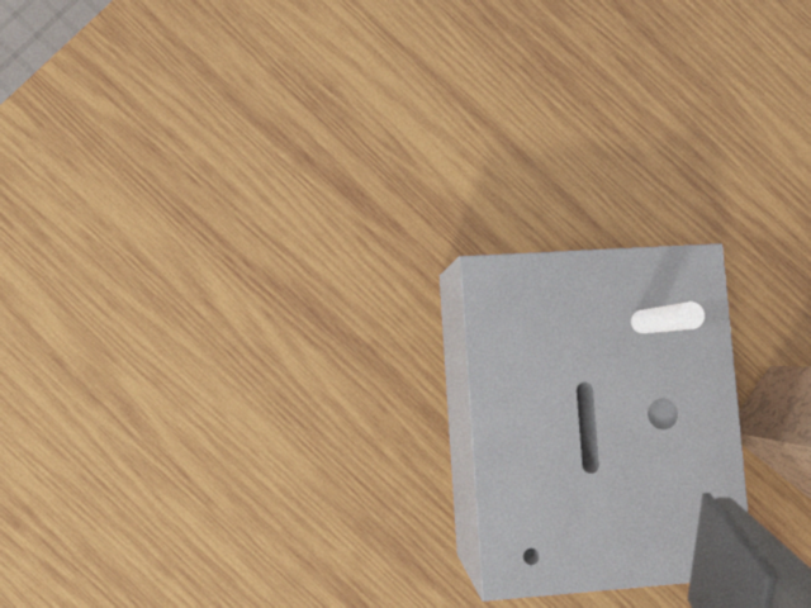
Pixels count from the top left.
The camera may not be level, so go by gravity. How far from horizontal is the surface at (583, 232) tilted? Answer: 0°
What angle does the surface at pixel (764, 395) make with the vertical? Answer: 0°
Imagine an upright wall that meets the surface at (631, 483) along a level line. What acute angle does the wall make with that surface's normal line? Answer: 0°
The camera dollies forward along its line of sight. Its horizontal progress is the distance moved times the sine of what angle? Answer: 6°
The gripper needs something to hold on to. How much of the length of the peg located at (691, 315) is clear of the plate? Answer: 4 cm
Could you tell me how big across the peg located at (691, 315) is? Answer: 1 cm
